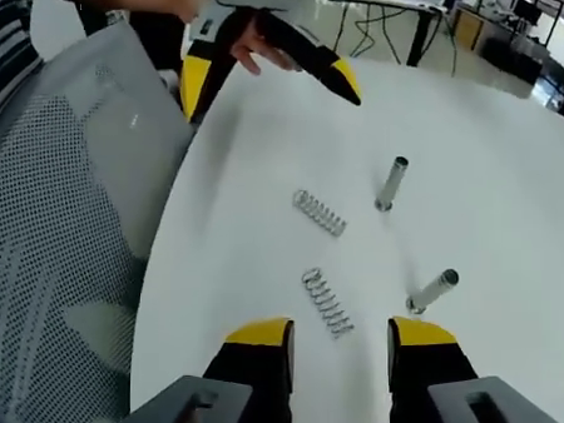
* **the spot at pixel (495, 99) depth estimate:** 0.419 metres
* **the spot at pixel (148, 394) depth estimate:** 0.140 metres
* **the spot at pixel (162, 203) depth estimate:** 0.261 metres
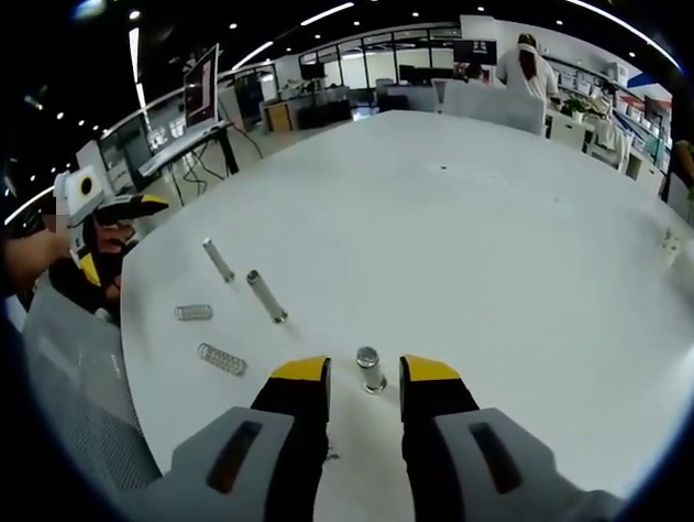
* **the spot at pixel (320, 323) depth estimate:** 0.196 metres
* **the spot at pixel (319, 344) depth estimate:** 0.181 metres
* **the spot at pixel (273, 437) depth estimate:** 0.051 metres
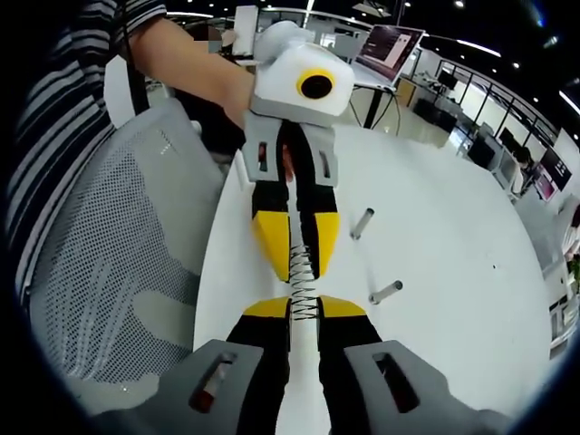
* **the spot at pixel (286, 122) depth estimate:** 0.155 metres
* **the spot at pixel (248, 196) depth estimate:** 0.300 metres
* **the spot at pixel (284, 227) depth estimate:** 0.126 metres
